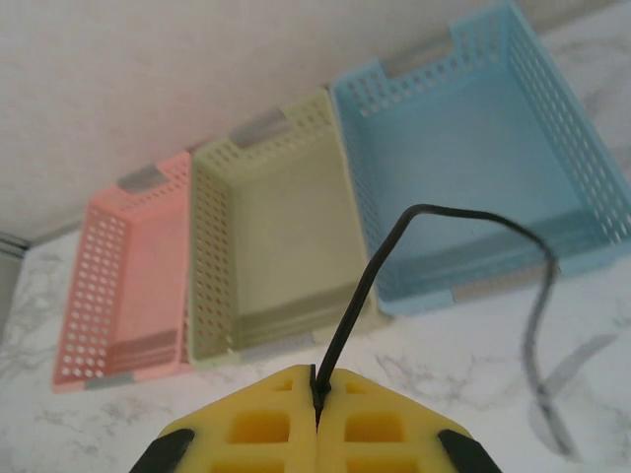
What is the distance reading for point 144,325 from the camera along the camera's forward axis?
0.556 meters

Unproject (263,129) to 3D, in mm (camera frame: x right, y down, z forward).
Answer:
(-68, -143, 506)

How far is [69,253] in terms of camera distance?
2.345 ft

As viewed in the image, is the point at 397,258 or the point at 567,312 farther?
the point at 397,258

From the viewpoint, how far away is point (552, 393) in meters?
0.326

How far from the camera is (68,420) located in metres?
0.556

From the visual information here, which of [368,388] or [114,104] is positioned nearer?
[368,388]

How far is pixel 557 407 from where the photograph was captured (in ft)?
1.054

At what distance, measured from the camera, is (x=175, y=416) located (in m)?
0.480

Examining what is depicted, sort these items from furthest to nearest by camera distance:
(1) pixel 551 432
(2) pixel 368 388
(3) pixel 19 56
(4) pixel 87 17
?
1. (3) pixel 19 56
2. (4) pixel 87 17
3. (1) pixel 551 432
4. (2) pixel 368 388

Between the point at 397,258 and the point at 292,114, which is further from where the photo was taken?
the point at 292,114

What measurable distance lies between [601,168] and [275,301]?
1.153 feet

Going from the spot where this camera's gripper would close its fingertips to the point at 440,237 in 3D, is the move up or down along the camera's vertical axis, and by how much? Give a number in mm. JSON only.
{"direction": "up", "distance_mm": 37}

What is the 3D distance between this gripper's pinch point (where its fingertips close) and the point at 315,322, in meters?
0.354

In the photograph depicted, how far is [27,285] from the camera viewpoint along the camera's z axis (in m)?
0.737

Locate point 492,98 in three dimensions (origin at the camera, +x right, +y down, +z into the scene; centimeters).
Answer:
(20.6, -16.5, 45.1)

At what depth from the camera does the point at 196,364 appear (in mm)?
396

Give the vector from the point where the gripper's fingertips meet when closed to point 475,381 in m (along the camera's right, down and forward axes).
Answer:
(0.146, 0.095, 0.261)

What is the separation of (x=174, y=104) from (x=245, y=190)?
0.499 feet

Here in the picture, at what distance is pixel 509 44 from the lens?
428 millimetres

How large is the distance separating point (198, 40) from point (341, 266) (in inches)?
12.34

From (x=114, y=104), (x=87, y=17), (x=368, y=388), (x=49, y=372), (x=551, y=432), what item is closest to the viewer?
(x=368, y=388)

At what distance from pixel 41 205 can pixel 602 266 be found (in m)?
0.850

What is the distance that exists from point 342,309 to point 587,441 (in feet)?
0.785

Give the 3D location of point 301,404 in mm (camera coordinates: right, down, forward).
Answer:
(-3, 31, 72)

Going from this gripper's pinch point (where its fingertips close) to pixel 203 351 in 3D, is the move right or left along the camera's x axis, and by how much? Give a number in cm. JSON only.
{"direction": "left", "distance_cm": 12.2}

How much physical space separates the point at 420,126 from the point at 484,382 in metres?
0.299
